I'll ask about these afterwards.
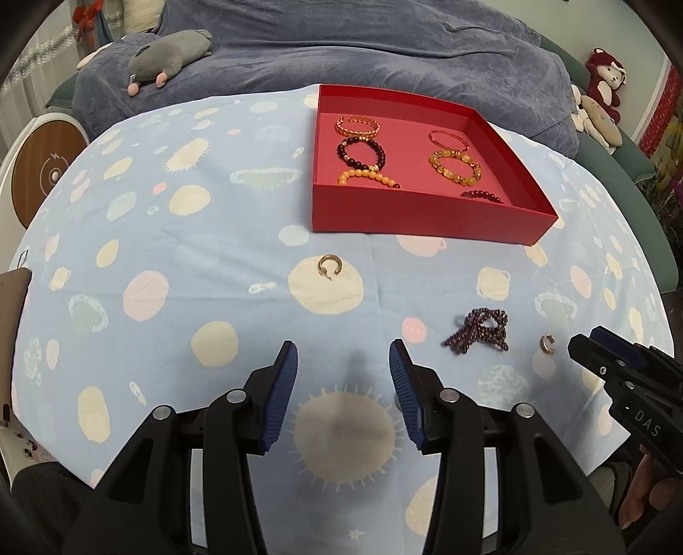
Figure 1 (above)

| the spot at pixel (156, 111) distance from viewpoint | 0.354 m |
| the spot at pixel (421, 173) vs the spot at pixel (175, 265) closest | The spot at pixel (175, 265) |
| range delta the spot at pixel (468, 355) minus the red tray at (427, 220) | -0.033 m |
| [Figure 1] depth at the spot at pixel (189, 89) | 0.606 m |
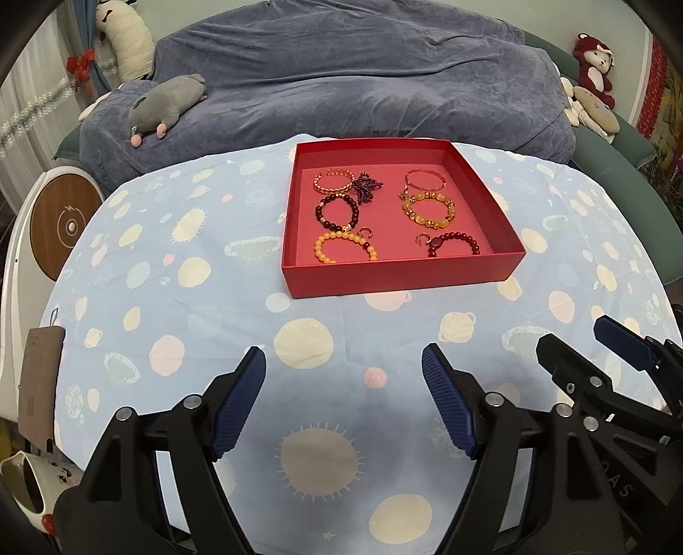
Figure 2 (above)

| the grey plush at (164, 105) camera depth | 0.679 m |
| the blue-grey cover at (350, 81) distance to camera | 0.832 m |
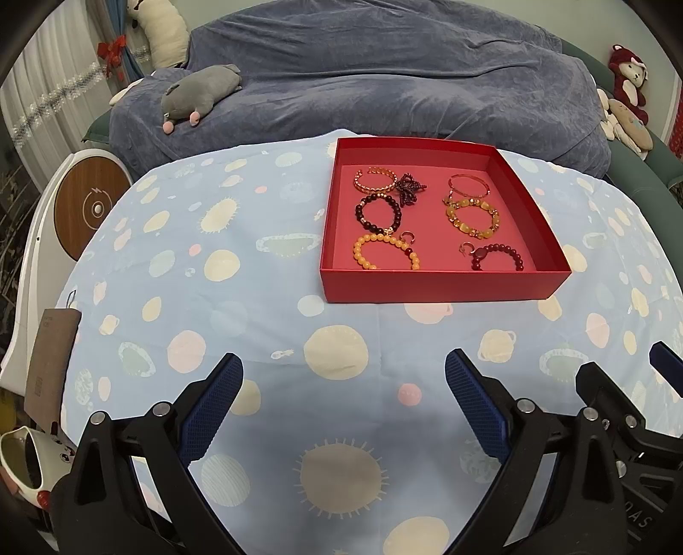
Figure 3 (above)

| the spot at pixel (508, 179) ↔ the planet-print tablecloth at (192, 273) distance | 0.423 m |
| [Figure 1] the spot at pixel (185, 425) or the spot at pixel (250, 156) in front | The spot at pixel (185, 425) |
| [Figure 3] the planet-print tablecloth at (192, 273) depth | 0.276 m |
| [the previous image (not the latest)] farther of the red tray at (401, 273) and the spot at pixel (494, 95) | The spot at pixel (494, 95) |
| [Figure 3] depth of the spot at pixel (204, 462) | 0.159 m |
